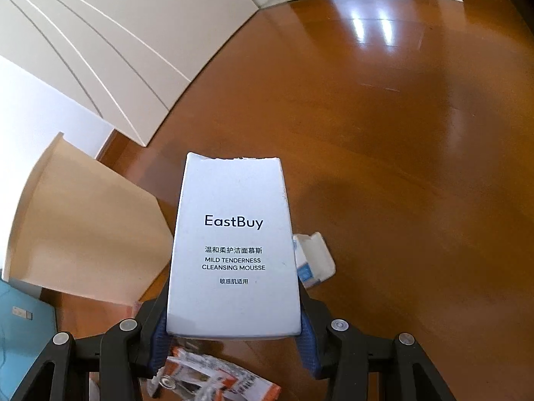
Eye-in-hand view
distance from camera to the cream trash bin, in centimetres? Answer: About 27.1 centimeters.
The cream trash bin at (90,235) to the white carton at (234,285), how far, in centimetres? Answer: About 26.0 centimeters apart.
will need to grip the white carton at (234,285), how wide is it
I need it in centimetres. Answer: Looks like 5.4 centimeters.
